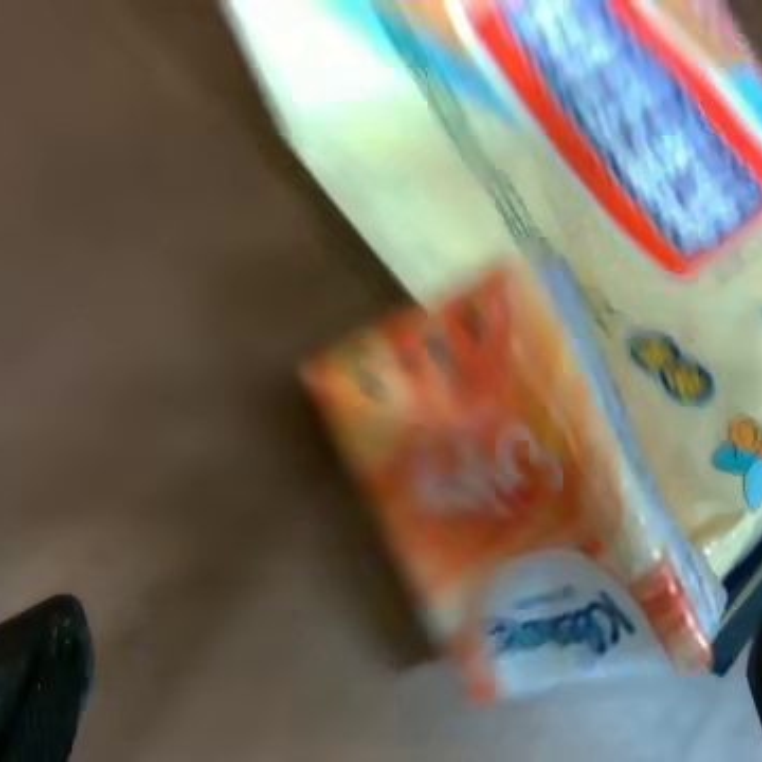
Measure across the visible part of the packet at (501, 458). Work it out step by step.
Actual size ≈ 7.2 cm
Opposite edges: (427, 307), (608, 676)
Size in pixels = √((608 - 427)² + (676 - 307)²) = 411 px
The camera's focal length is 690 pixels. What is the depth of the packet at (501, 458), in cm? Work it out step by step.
Depth = focal length × actual size / size in pixels = 690 × 7.2 / 411 = 12.1 cm
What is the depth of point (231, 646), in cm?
14.0
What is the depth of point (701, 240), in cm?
15.5
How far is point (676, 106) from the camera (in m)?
0.16
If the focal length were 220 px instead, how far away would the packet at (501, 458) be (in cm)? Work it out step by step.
Depth = focal length × actual size / size in pixels = 220 × 7.2 / 411 = 3.9 cm
